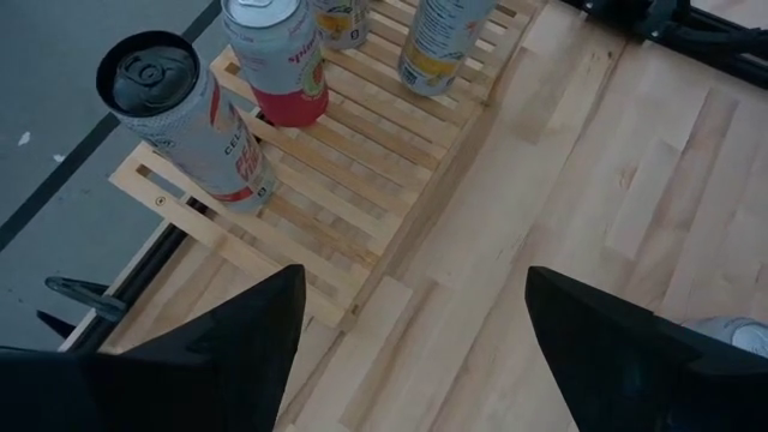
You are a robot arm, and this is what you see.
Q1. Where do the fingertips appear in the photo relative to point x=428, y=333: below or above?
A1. above

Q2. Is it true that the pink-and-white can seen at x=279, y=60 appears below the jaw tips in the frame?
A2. no

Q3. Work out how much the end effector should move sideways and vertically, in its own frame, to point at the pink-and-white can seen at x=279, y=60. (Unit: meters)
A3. left by 0.089 meters and up by 0.068 meters

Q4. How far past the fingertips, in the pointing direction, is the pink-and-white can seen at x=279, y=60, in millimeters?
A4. 208 millimeters

